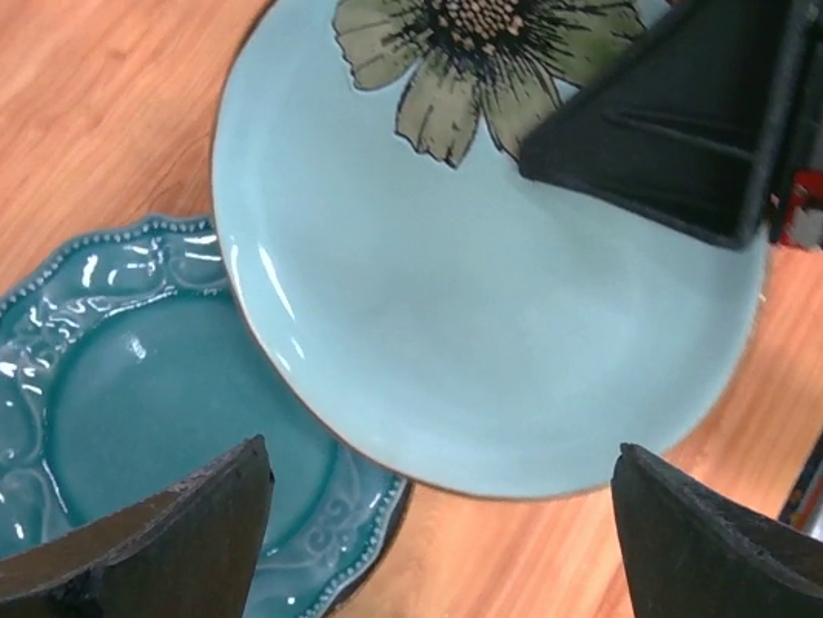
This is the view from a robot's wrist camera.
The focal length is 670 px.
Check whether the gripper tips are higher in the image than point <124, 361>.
No.

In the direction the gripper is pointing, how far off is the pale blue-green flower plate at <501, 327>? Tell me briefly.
I'd say 0.090 m.

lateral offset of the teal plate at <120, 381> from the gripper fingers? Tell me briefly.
Maybe 0.156 m left.

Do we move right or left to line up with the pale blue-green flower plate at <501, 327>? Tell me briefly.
Right for the pale blue-green flower plate at <501, 327>.

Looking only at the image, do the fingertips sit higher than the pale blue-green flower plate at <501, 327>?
No.

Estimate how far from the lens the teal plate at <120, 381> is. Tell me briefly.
Roughly 0.319 m from the viewpoint.

